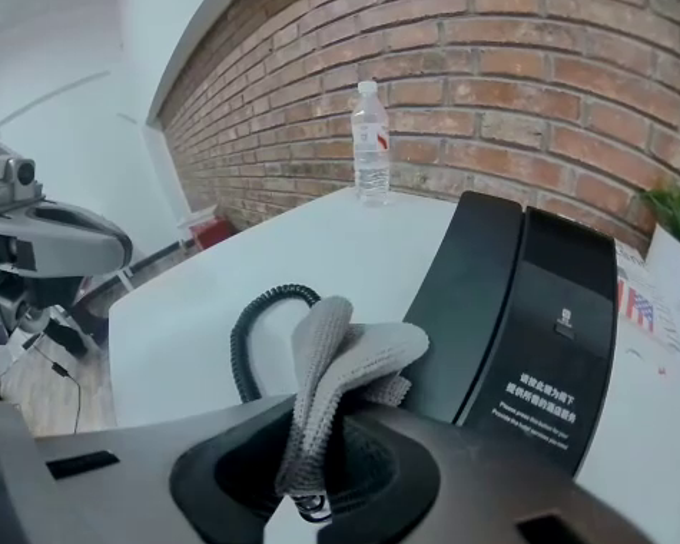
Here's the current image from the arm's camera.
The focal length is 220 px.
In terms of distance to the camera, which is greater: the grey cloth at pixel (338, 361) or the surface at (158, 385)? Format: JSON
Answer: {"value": "surface at (158, 385)"}
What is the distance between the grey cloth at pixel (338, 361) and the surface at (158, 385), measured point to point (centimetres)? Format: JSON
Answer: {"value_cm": 17.5}
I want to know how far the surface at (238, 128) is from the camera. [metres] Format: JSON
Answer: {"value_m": 0.775}
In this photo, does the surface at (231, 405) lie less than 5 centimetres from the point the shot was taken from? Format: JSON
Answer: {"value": false}
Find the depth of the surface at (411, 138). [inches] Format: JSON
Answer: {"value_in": 16.6}
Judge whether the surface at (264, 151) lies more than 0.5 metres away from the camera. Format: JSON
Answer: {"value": true}
